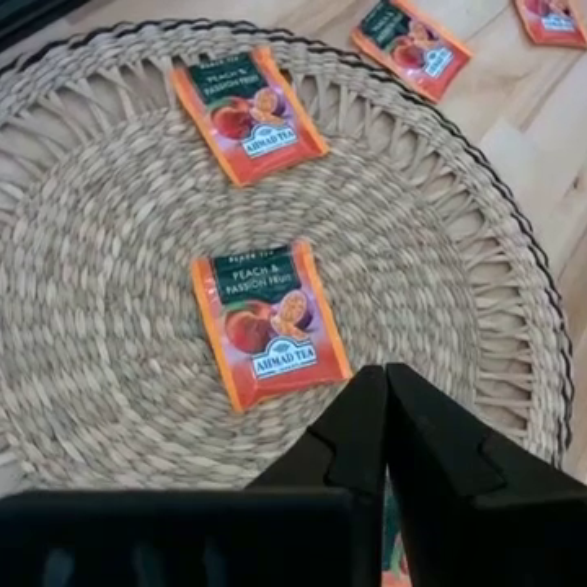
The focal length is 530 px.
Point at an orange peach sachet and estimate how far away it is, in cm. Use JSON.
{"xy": [276, 343], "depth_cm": 25.9}
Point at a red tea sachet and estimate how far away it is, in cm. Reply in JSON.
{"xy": [243, 106], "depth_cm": 29.7}
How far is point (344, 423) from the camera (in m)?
0.077
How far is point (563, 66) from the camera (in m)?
0.411
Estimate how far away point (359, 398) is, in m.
0.087
